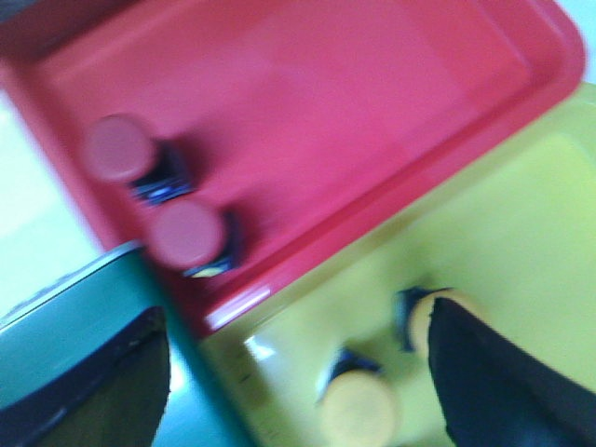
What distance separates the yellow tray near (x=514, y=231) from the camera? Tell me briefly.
Looks like 30.7cm.
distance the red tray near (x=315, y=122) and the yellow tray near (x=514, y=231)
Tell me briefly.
About 15.3cm apart.
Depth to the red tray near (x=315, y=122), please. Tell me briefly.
I'd say 32.5cm.
